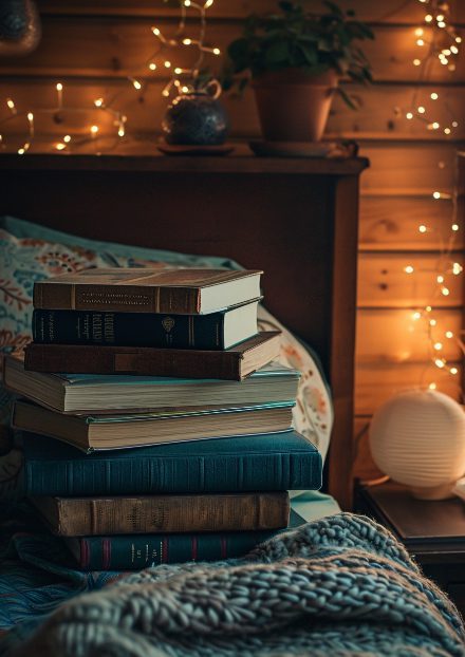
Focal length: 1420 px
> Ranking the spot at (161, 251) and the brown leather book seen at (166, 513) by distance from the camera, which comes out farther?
spot at (161, 251)
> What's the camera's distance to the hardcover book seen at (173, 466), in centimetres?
121.2
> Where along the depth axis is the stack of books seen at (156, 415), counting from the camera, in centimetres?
122.3
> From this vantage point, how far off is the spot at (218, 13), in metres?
1.723
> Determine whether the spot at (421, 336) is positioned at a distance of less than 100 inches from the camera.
Yes
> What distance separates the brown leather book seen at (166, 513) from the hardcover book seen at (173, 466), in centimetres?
4.1
